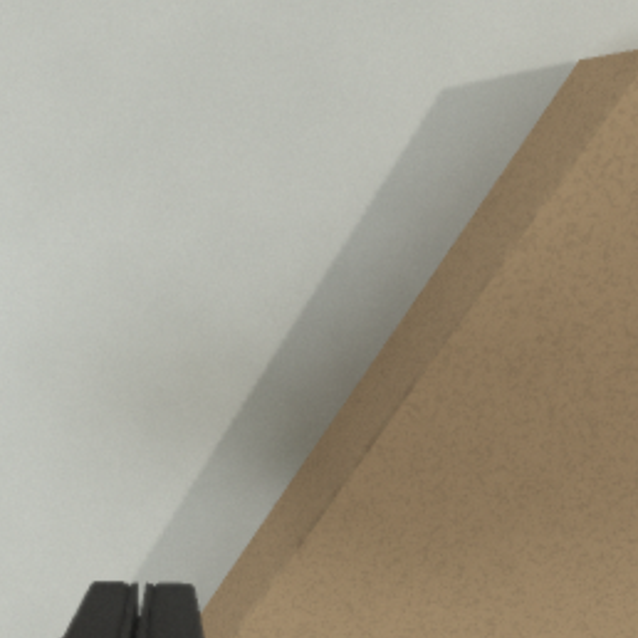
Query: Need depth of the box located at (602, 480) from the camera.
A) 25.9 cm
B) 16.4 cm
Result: B
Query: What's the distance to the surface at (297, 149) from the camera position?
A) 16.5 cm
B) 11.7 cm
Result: A
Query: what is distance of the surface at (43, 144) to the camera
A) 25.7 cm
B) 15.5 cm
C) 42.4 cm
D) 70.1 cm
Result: B
